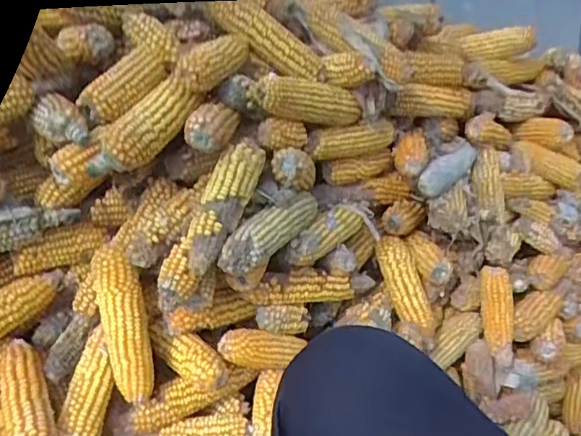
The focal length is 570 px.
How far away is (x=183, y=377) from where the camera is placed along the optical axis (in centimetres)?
67.9

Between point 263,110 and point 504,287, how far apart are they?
465 millimetres

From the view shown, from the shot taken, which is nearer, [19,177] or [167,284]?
[167,284]

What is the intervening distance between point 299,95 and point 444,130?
0.298m

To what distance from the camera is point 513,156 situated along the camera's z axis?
934 mm

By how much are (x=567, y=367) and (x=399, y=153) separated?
49.1 centimetres

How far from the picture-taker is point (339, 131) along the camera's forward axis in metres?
0.727

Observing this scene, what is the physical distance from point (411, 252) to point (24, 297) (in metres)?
0.525

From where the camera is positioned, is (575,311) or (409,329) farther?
(575,311)

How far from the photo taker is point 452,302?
2.940 feet

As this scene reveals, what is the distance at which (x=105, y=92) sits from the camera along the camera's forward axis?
598 mm

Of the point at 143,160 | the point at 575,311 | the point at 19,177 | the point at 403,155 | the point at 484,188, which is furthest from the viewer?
the point at 575,311

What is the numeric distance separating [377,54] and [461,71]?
5.57 inches

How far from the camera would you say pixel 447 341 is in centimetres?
86.6

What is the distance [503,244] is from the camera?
87.0 centimetres

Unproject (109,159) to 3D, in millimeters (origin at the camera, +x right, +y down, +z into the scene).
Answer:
(-178, -57, 563)

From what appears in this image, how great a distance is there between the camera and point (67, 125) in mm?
583

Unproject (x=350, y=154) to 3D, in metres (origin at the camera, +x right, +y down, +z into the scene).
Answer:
(0.080, -0.084, 0.765)

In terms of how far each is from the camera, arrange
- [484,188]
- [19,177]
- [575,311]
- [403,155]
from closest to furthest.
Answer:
[19,177], [403,155], [484,188], [575,311]

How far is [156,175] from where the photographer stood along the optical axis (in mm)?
675

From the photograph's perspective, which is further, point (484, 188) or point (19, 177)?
point (484, 188)

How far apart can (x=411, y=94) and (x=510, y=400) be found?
17.77 inches

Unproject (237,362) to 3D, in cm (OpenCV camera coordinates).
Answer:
(-6.5, 17.5, 69.5)
